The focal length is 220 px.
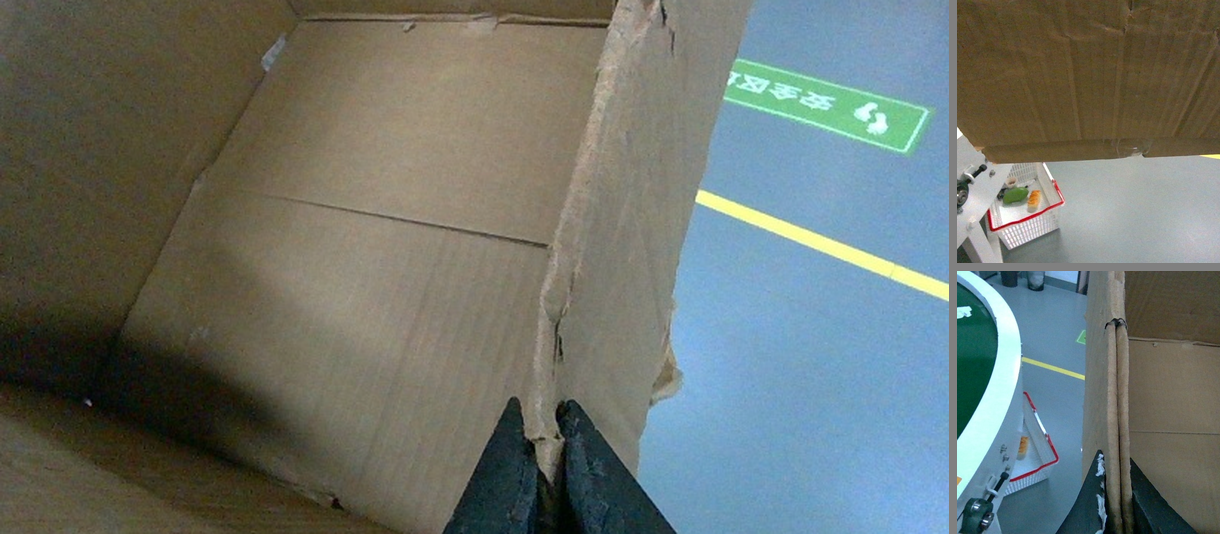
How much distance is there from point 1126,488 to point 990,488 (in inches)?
17.72

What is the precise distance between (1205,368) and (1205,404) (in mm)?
63

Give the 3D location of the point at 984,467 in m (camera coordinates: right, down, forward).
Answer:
(-0.188, 0.118, 0.398)

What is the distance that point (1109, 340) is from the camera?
9.2 centimetres

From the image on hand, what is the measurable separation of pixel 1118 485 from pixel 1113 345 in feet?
0.175

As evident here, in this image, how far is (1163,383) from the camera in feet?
1.028

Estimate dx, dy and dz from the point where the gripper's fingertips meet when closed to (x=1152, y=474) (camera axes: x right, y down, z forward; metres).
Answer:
(0.065, 0.058, 0.155)

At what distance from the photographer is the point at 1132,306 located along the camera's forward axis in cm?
28.2

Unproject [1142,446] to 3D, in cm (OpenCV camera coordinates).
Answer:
(6.5, 5.4, 26.8)

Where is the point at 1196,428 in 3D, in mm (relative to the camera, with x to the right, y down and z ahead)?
(141, 34, 286)

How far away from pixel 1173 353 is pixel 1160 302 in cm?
8.9

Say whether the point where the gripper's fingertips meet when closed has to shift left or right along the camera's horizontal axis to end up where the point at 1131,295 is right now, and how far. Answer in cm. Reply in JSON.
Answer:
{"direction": "right", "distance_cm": 4.0}

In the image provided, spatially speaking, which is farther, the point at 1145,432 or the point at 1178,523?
the point at 1145,432

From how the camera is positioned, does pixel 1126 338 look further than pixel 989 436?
No

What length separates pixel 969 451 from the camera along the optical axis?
0.386m

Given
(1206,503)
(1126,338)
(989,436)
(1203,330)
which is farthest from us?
(989,436)

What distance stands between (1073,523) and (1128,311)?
0.278 m

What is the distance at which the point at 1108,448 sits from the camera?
0.252ft

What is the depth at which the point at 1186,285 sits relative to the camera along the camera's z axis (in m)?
0.254

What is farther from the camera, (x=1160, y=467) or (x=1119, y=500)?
(x=1160, y=467)

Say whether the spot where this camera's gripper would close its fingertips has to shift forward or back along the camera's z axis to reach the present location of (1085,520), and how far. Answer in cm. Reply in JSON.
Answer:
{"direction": "back", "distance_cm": 3.9}

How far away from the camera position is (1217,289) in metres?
0.256

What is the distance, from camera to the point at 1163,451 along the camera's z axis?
267mm

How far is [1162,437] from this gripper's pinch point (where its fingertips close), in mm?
196

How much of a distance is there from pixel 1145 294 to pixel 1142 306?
0.061 ft

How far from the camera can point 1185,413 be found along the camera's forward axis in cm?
29.6

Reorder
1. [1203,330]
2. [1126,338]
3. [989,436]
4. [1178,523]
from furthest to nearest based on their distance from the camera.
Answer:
[989,436], [1203,330], [1126,338], [1178,523]
